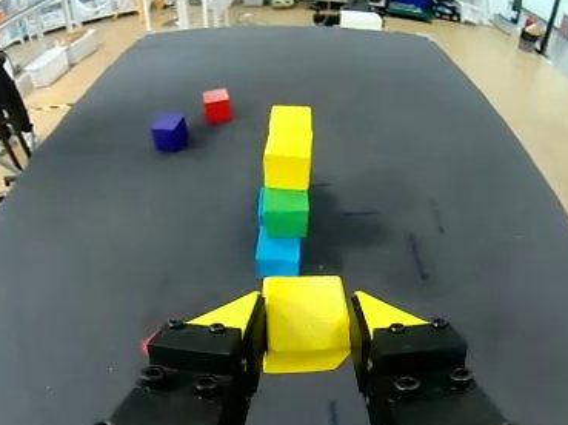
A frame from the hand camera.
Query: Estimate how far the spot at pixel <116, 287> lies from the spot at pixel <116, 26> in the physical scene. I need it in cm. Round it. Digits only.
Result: 418
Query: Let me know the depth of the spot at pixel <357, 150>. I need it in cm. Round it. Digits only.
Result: 35
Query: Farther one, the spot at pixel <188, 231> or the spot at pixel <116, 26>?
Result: spot at pixel <116, 26>
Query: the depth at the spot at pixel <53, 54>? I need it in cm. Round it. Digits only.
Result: 211
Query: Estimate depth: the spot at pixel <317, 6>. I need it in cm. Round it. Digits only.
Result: 311
